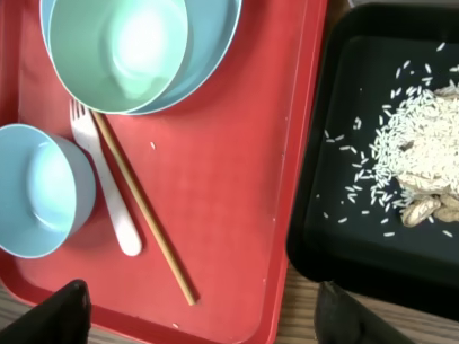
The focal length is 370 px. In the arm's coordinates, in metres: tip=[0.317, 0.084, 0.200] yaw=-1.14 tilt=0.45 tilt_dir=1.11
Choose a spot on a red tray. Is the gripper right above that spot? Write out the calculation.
Red tray: at (219, 170)
Spot straight below the gripper: (278, 189)
Gap right in the image ~ -0.047 m
Gap up in the image ~ 0.012 m
Image right, in the arm's axes = (cos(yaw), sin(yaw)) = (cos(-1.14), sin(-1.14)) = (0.418, -0.909)
Image up, in the arm's axes = (-sin(yaw), cos(yaw)) = (0.909, 0.418)
Move = gap right * image right + gap up * image up = -0.047 * (0.418, -0.909) + 0.012 * (0.909, 0.418) = (-0.009, 0.048) m
New position = tip + move = (0.317, 0.084) + (-0.009, 0.048) = (0.308, 0.132) m
Length of the move = sqrt((-0.009)**2 + 0.048**2) = 0.049 m
Lined up (within 0.02 m)? 0.049 >= 0.02, so no
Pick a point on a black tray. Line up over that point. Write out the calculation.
Black tray: at (432, 272)
Spot straight below the gripper: (278, 189)
Gap right in the image ~ 0.107 m
Gap up in the image ~ -0.052 m
Image right, in the arm's axes = (cos(yaw), sin(yaw)) = (cos(-1.14), sin(-1.14)) = (0.418, -0.909)
Image up, in the arm's axes = (-sin(yaw), cos(yaw)) = (0.909, 0.418)
Move = gap right * image right + gap up * image up = 0.107 * (0.418, -0.909) + (-0.052) * (0.909, 0.418) = (-0.003, -0.119) m
New position = tip + move = (0.317, 0.084) + (-0.003, -0.119) = (0.314, -0.035) m
Length of the move = sqrt((-0.003)**2 + (-0.119)**2) = 0.119 m
Lined up to begin with (within 0.02 m)? 0.119 >= 0.02, so no
